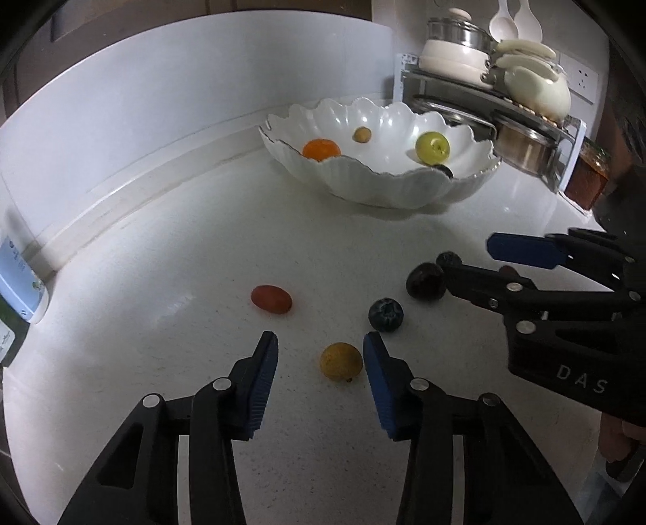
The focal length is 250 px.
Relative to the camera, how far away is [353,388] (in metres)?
0.130

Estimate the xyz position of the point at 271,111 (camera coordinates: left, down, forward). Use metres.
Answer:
(0.081, -0.269, 0.342)

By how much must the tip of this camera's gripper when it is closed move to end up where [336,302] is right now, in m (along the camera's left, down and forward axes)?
(-0.011, -0.016, 0.039)

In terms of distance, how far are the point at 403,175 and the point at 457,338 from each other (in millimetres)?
120

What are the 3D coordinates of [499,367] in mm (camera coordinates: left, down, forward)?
(-121, 63, 127)

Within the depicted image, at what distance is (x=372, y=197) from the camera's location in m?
0.199

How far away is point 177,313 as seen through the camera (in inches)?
6.50

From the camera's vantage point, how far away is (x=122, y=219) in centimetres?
25.9

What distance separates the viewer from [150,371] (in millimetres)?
134

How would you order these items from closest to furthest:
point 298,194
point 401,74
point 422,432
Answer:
point 422,432 → point 298,194 → point 401,74

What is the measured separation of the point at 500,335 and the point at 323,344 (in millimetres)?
129

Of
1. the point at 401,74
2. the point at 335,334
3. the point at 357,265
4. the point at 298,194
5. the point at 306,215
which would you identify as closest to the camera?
the point at 335,334

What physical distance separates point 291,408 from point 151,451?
3.64 inches

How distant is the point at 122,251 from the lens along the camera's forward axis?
216 millimetres

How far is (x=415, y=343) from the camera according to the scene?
14.6 cm

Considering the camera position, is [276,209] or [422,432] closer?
[422,432]

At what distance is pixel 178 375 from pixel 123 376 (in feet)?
0.173

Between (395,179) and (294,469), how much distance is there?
0.196 meters

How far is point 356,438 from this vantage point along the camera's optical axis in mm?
111

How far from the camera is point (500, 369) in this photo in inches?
4.98

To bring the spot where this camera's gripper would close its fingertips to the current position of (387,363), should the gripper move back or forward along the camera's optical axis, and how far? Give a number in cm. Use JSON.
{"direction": "back", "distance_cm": 4.4}

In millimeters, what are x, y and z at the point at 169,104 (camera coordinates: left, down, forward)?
(202, -227, 228)

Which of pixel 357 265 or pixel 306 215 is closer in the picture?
pixel 357 265

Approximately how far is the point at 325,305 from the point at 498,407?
127 mm

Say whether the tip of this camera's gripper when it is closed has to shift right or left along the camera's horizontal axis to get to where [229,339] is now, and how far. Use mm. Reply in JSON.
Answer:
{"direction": "left", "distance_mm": 60}

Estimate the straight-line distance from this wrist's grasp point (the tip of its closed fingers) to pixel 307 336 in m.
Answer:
0.024

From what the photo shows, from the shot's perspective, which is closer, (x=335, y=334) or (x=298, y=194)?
(x=335, y=334)
